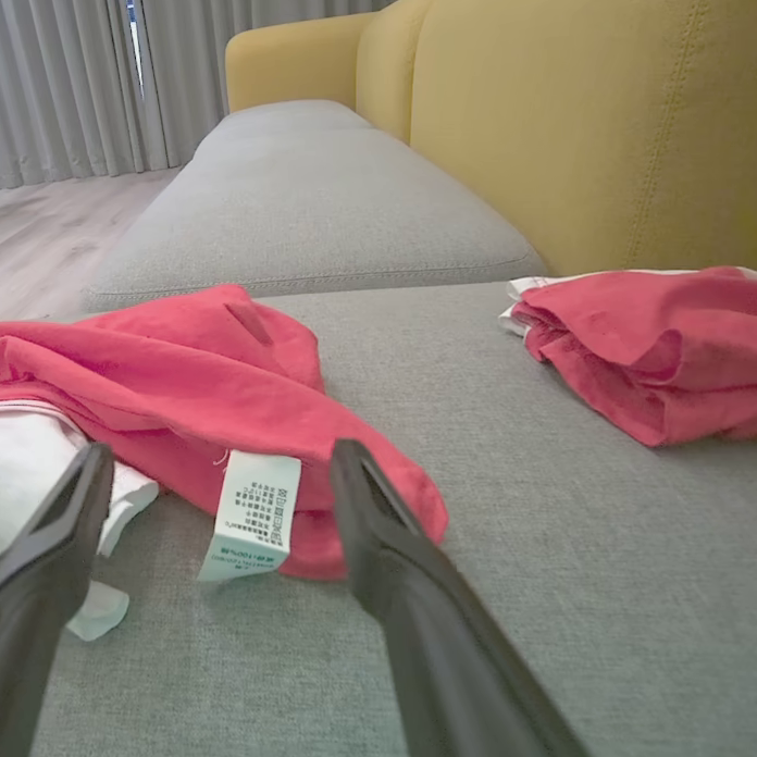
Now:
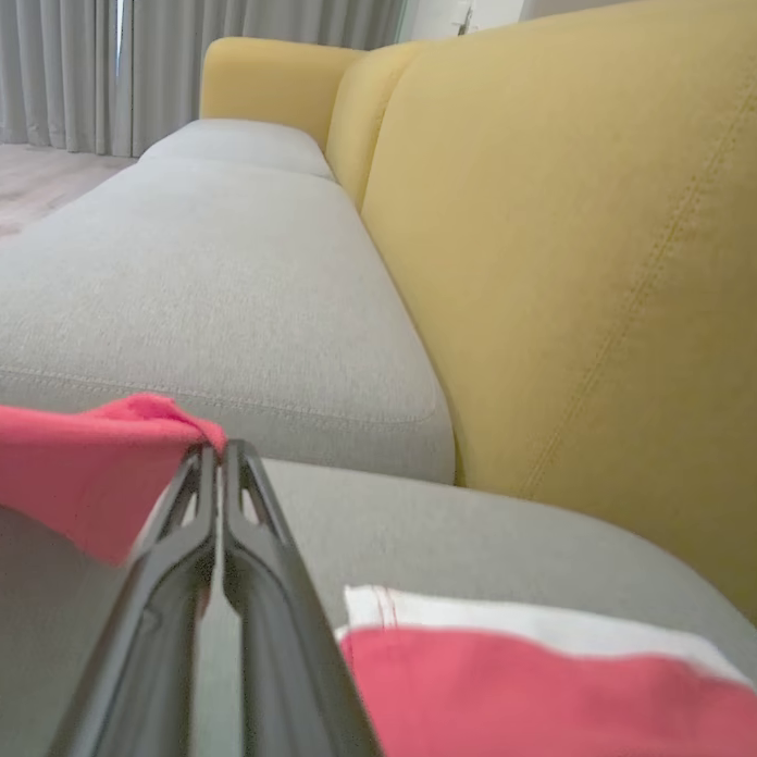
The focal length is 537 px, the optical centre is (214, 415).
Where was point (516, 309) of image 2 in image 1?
[579, 153]
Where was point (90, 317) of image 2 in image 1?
[235, 241]
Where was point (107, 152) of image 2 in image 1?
[145, 169]
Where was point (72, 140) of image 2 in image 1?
[112, 166]
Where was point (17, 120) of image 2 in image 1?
[60, 158]
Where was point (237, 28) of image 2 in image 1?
[247, 24]
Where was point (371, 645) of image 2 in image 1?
[535, 293]
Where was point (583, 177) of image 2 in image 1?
[611, 34]
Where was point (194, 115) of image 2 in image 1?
[222, 113]
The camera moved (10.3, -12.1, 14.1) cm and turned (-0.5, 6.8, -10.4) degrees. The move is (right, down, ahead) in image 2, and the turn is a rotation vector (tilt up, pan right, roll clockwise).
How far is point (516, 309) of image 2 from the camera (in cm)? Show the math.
Same point in image 1: (579, 153)
Lens distortion: too large to triangulate
Depth by eye ≈ 44.6 cm
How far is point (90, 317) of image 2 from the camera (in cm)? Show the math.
Same point in image 1: (235, 241)
Lens distortion: small
Corrected for the turn = (235, 241) rotated by (0.5, -6.8, 10.4) degrees = (203, 237)
Disparity in x = 203 − 90 = 113 px
Pixels from centre = 203 − 214 = -11 px
Depth = (focal length × move right − pixels from centre × move ahead) / disparity = (537 × 10.3 − (-11) × 14.1) / 113 = (5531.1 − (-155.1)) / 113 = 5686.2 / 113 = 50.3 cm
